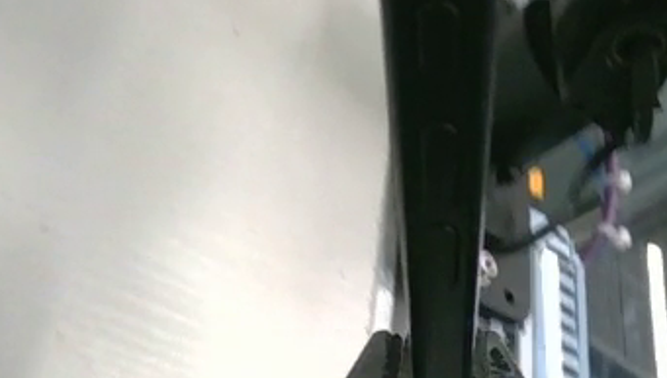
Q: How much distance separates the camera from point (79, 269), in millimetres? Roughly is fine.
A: 261
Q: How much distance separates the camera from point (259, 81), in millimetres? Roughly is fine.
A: 339
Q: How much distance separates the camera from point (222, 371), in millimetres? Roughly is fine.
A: 274
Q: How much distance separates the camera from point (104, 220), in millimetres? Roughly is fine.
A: 274
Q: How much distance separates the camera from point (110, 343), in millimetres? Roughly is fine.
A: 257
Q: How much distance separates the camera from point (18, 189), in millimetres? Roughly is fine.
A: 262
